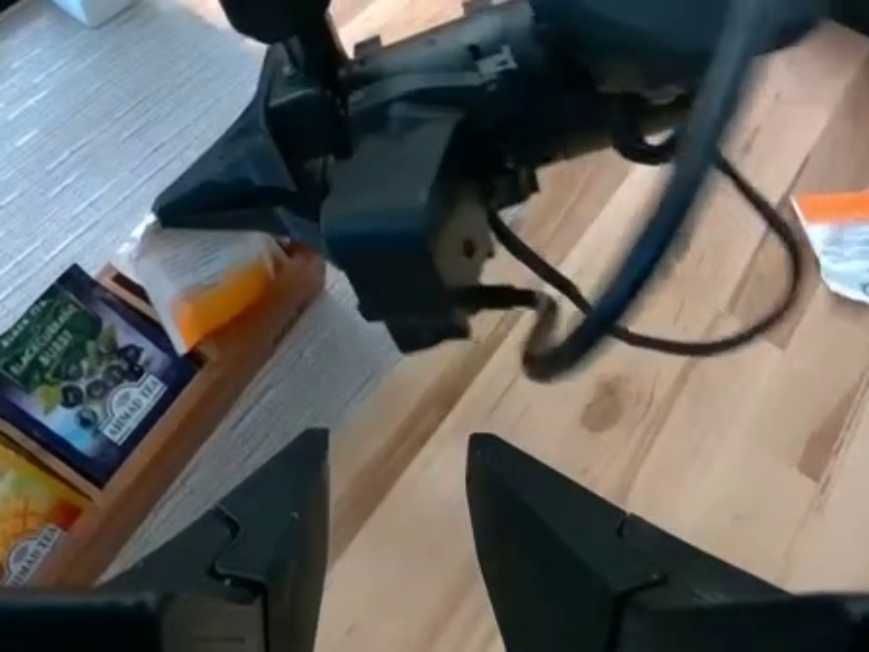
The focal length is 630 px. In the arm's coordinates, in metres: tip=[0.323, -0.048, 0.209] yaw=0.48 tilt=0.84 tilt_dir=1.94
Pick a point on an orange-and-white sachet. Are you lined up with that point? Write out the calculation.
Orange-and-white sachet: pixel (210, 290)
Where the gripper would land if lowered straight down: (321, 602)
Error right in the image ~ -0.058 m
Error up in the image ~ 0.123 m
Image right, in the arm's axes = (cos(yaw), sin(yaw)) = (cos(0.48), sin(0.48)) = (0.887, 0.462)
Image up, in the arm's axes = (-sin(yaw), cos(yaw)) = (-0.462, 0.887)
Move = error right * image right + error up * image up = -0.058 * (0.887, 0.462) + 0.123 * (-0.462, 0.887) = (-0.108, 0.082) m
New position = tip + move = (0.323, -0.048) + (-0.108, 0.082) = (0.215, 0.034) m
Distance to move = sqrt((-0.108)**2 + 0.082**2) = 0.136 m
Lined up (within 0.02 m)? 0.136 >= 0.02, so no
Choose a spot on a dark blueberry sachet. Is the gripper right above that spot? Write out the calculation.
Dark blueberry sachet: pixel (80, 369)
Where the gripper would land if lowered straight down: (321, 602)
Error right in the image ~ -0.110 m
Error up in the image ~ 0.084 m
Image right, in the arm's axes = (cos(yaw), sin(yaw)) = (cos(0.48), sin(0.48)) = (0.887, 0.462)
Image up, in the arm's axes = (-sin(yaw), cos(yaw)) = (-0.462, 0.887)
Move = error right * image right + error up * image up = -0.110 * (0.887, 0.462) + 0.084 * (-0.462, 0.887) = (-0.136, 0.024) m
New position = tip + move = (0.323, -0.048) + (-0.136, 0.024) = (0.187, -0.024) m
Distance to move = sqrt((-0.136)**2 + 0.024**2) = 0.138 m
Lined up (within 0.02 m)? 0.138 >= 0.02, so no
